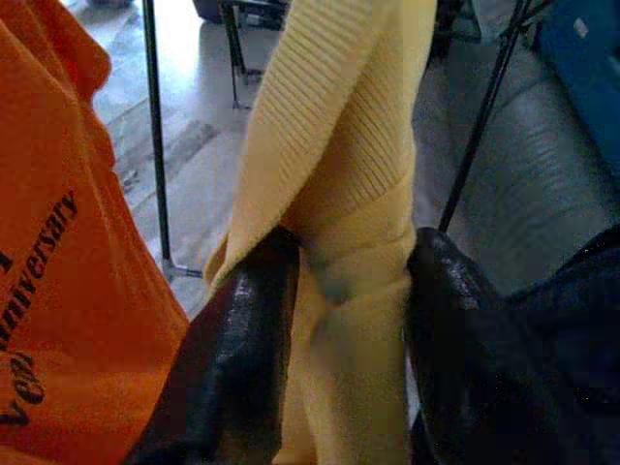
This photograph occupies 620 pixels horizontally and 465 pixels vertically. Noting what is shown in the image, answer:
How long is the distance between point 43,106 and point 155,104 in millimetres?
442

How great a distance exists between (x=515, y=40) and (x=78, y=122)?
642mm

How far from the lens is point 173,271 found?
32.78 inches

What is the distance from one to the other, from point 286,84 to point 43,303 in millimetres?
315

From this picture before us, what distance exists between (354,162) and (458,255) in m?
0.03

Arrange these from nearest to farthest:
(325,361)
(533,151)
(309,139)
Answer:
(309,139)
(325,361)
(533,151)

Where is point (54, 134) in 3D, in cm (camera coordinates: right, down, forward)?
(-19.7, -7.2, 29.9)

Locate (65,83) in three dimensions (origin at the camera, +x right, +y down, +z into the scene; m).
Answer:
(-0.169, -0.099, 0.268)

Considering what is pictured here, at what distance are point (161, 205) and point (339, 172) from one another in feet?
2.44

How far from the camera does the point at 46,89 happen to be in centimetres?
29.0

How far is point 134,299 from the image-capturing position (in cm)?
38.7

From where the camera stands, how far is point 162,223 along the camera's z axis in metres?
0.77

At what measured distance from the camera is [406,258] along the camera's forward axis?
80 millimetres

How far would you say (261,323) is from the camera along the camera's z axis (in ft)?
0.20

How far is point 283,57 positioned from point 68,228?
1.039ft

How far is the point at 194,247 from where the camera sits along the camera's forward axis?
2.953 ft

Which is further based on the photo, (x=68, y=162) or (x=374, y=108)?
(x=68, y=162)

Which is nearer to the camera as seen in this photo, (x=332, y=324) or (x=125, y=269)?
(x=332, y=324)

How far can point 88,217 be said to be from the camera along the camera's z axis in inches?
13.02

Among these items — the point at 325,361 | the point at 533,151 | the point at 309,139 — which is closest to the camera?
the point at 309,139

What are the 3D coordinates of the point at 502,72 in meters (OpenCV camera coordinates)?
(0.320, -0.260, 0.651)

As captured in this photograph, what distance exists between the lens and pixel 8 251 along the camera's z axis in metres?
0.27
